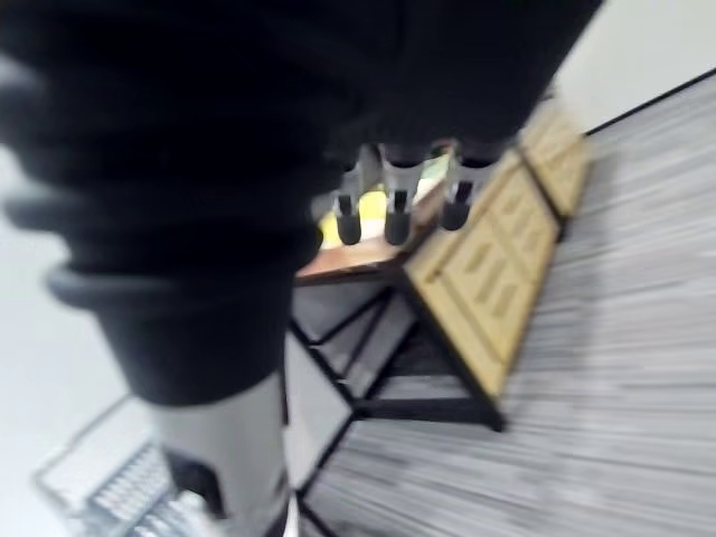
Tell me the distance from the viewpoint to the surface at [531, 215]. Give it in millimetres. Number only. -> 1095
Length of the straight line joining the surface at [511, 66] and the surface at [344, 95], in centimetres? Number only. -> 3.1
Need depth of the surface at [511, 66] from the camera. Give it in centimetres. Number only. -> 6.0
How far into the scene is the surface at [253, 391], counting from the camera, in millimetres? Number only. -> 73
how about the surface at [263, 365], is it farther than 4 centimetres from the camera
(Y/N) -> Y
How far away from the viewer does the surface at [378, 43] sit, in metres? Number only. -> 0.053
